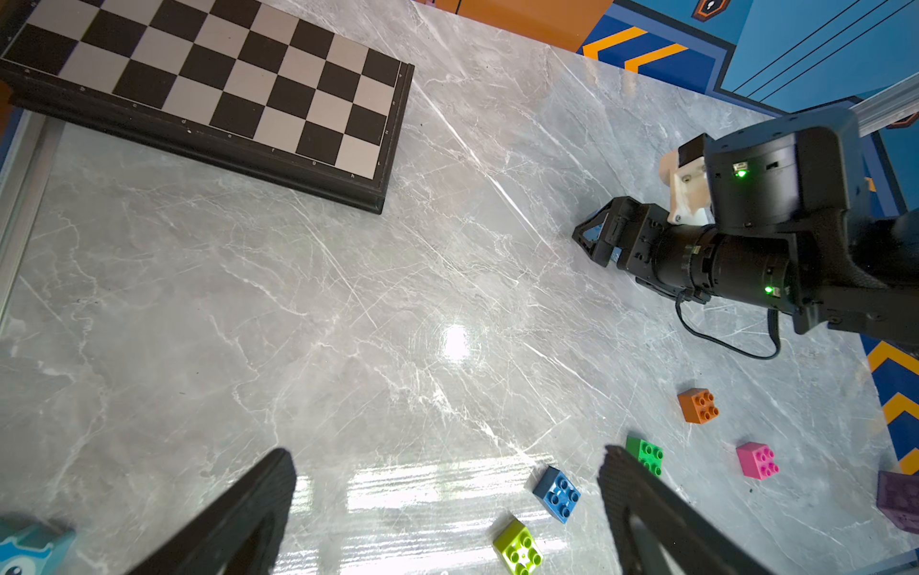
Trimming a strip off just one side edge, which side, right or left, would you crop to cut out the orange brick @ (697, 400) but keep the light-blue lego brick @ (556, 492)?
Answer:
Right
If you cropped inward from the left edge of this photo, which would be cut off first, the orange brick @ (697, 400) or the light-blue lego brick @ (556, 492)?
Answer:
The light-blue lego brick
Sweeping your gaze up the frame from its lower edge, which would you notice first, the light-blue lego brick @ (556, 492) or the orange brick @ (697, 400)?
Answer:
The light-blue lego brick
